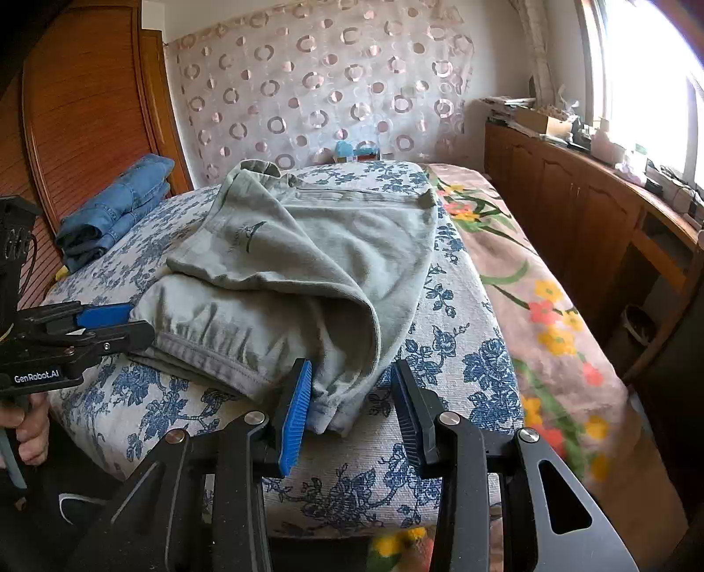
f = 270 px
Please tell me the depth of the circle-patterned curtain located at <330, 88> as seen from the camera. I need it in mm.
The circle-patterned curtain located at <330, 88> sits about 1554 mm away.

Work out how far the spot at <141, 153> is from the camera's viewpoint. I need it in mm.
866 mm from the camera.

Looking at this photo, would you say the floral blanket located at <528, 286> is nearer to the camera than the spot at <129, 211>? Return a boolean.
false

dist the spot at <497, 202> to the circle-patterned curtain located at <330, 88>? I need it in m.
They're about 1.509 m apart.

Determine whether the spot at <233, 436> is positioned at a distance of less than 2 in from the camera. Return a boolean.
false

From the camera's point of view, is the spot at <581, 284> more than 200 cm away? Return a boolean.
false

